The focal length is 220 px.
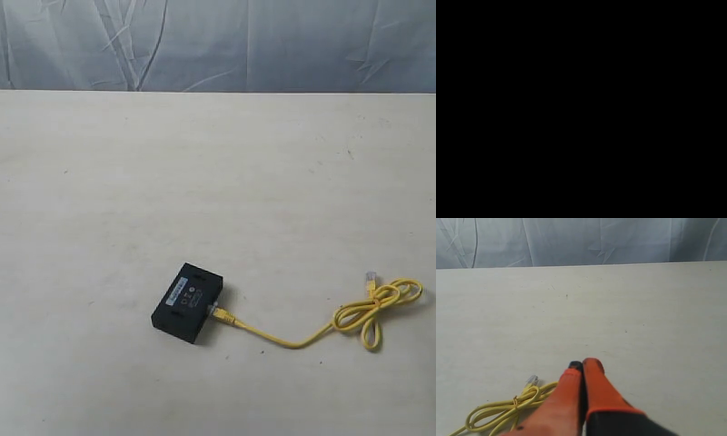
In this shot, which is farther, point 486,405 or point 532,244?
point 532,244

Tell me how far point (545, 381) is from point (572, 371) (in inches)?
9.92

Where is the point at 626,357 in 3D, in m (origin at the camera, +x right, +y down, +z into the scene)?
(0.074, 0.064, 0.371)

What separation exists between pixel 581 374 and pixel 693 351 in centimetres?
33.7

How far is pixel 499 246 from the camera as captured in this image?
2.499 ft

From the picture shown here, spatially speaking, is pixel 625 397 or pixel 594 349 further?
pixel 594 349

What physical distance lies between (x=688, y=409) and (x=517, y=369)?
0.252 metres

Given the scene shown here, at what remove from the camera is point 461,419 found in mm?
294

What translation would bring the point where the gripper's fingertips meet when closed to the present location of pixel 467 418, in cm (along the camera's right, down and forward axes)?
(-13.7, 8.5, 14.9)

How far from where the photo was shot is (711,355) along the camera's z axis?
0.369m

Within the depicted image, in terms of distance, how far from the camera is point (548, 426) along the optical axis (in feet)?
0.206

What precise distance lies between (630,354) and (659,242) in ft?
1.554

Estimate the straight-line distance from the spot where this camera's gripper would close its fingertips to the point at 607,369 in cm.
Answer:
23.9

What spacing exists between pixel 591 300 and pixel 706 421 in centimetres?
32.2

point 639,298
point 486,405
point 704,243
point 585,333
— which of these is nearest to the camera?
point 486,405

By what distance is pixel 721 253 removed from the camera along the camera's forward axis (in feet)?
2.329

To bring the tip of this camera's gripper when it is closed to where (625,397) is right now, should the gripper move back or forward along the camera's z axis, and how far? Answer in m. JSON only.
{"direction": "forward", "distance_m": 0.191}

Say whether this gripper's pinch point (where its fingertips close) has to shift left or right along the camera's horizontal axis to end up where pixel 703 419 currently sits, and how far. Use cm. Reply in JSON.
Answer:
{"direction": "right", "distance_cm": 15.1}

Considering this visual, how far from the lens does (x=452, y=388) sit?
0.333 m

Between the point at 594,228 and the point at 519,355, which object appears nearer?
the point at 519,355

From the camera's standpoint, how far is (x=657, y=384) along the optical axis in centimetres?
32.6

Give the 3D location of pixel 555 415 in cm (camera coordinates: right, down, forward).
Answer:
(-0.8, 3.0, 6.9)

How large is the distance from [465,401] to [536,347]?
0.437 feet

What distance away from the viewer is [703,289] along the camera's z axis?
54.0cm

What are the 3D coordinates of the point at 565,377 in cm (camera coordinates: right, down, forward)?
(-0.6, 2.5, 9.6)

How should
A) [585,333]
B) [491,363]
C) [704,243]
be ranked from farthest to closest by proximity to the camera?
1. [704,243]
2. [585,333]
3. [491,363]

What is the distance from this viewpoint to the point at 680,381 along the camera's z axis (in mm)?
330
